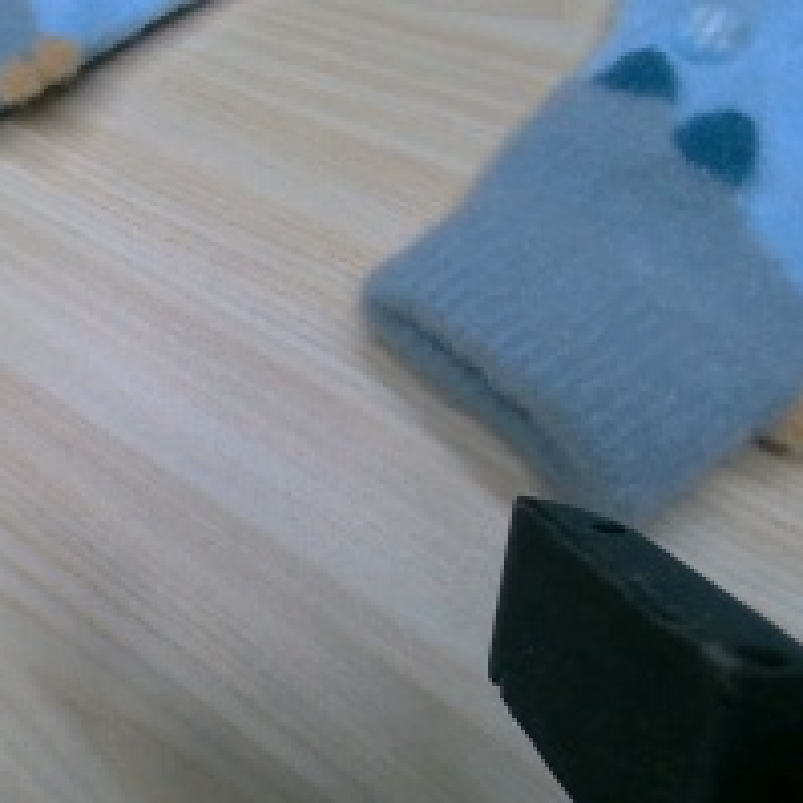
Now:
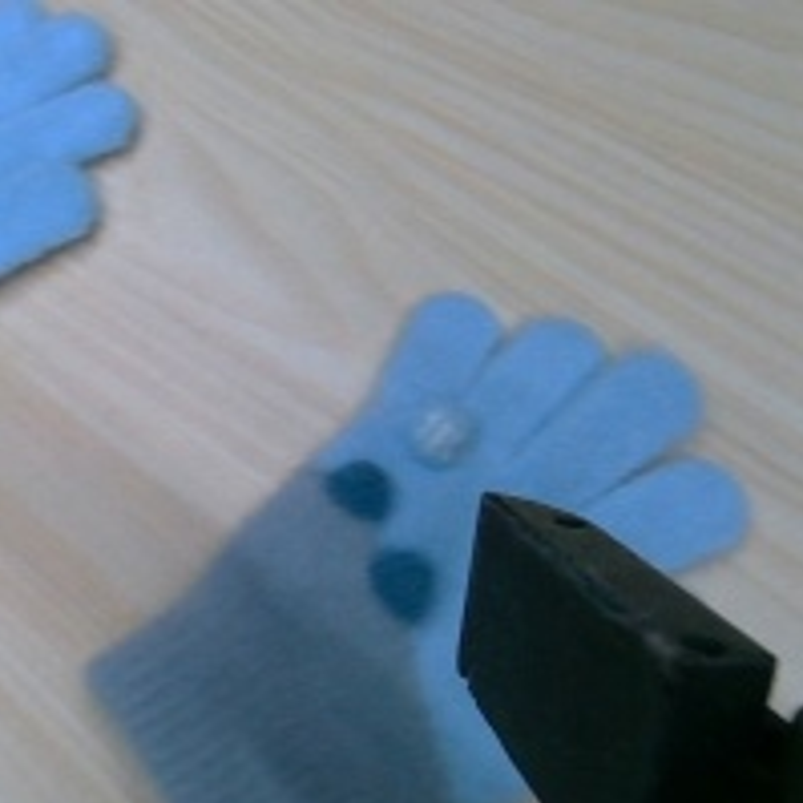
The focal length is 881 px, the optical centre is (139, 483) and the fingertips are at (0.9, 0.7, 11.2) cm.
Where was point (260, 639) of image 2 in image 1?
[565, 218]
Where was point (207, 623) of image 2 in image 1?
[503, 210]
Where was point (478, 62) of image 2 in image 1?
out of view
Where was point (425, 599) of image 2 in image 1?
[746, 162]
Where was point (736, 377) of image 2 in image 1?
out of view
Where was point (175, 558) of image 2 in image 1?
[425, 209]
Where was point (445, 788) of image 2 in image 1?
out of view
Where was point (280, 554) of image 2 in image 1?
[565, 148]
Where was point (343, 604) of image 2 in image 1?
[650, 180]
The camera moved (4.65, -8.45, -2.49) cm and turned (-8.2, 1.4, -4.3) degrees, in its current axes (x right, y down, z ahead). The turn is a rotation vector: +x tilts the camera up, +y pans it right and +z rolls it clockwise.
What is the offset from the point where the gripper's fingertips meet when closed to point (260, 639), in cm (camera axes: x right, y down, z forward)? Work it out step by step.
In image 1: (565, 218)
Lens distortion: small
Without the rotation = (565, 218) rotated by (8.2, -1.4, 4.3) degrees = (584, 112)
Parallax in y = 112 - 639 = -527 px
Pixels from centre = 112 - 483 = -371 px
Depth = (focal length * move down - pixels from centre * move ahead) / parallax = (881 * (-8.45) - (-371) * (-2.49)) / (-527) = (-7444.45 - 923.79) / (-527) = -8368.24 / (-527) = 15.9 cm
Right of the camera = (x - centre x) * depth / focal length = (260 - 139) * 15.9 / 881 = 2.2 cm
Down from the camera = (y - centre y) * depth / focal length = (639 - 483) * 15.9 / 881 = 2.8 cm
Offset = (right, down, depth) - fingertips = (2.2, 2.8, 15.9) - (0.9, 0.7, 11.2) = (1.3, 2.1, 4.7) cm
Between the fingers? no
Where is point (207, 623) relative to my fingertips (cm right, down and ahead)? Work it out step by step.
In image 1: (503, 210)
Lens distortion: small
Without the rotation = (503, 210) rotated by (8.2, -1.4, 4.3) degrees = (522, 98)
Parallax in y = 98 - 623 = -525 px
Pixels from centre = 98 - 483 = -385 px
Depth = (focal length * move down - pixels from centre * move ahead) / parallax = (881 * (-8.45) - (-385) * (-2.49)) / (-525) = (-7444.45 - 958.65) / (-525) = -8403.1 / (-525) = 16.0 cm
Right of the camera = (x - centre x) * depth / focal length = (207 - 139) * 16.0 / 881 = 1.2 cm
Down from the camera = (y - centre y) * depth / focal length = (623 - 483) * 16.0 / 881 = 2.5 cm
Offset = (right, down, depth) - fingertips = (1.2, 2.5, 16.0) - (0.9, 0.7, 11.2) = (0.3, 1.8, 4.8) cm
Between the fingers? no
